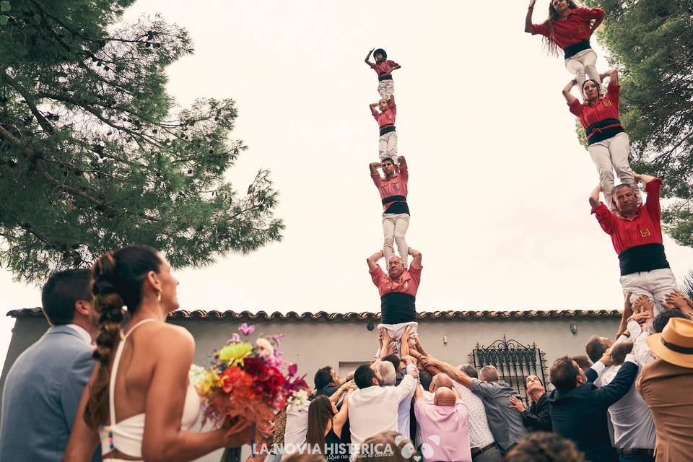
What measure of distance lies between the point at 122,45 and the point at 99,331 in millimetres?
6165

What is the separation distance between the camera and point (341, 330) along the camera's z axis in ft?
31.5

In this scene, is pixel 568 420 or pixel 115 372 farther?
pixel 568 420

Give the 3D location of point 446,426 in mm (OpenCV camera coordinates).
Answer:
(799, 1565, 3809)

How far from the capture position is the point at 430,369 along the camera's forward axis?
490 centimetres

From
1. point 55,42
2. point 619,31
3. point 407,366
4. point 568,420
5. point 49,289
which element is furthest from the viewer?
point 619,31

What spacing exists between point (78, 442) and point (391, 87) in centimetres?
810

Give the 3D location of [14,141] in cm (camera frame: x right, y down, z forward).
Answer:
(-373, -101, 534)

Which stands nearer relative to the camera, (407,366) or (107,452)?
(107,452)

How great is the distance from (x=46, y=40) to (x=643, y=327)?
7282mm

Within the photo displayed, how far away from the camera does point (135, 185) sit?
19.7ft

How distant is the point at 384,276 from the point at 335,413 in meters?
3.32

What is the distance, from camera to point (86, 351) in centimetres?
212

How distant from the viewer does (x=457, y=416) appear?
384cm

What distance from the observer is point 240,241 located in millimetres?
6949

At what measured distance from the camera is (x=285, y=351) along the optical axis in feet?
31.1

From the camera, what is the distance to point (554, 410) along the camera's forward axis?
11.6 ft

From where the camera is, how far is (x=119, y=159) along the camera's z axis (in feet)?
20.7

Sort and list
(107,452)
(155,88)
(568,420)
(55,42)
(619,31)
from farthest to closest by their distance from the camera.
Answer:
(619,31)
(155,88)
(55,42)
(568,420)
(107,452)

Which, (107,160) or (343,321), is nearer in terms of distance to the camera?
(107,160)

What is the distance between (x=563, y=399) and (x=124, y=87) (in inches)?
256

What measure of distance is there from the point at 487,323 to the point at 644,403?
620cm

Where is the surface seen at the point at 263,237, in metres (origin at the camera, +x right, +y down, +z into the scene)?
(-1.24, 0.10, 7.08)
